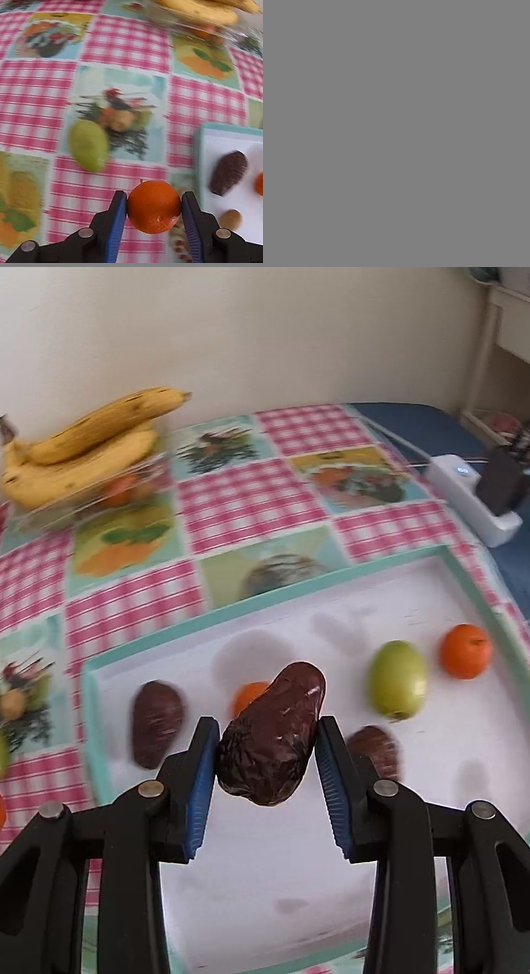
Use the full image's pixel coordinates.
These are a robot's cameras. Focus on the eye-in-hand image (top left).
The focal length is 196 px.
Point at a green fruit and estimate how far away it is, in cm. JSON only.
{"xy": [89, 147], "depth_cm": 17.1}
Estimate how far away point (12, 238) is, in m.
0.150
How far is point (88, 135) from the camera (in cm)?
17.3
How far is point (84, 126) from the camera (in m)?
0.175
